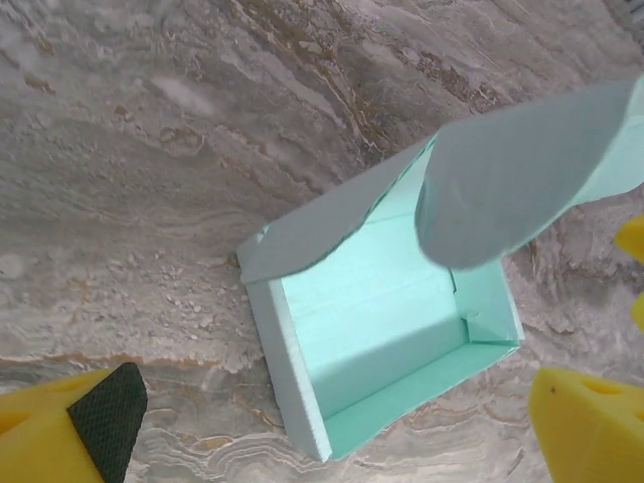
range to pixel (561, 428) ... 8.1 centimetres
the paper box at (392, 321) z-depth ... 24.5 centimetres
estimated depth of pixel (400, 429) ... 23.6 centimetres
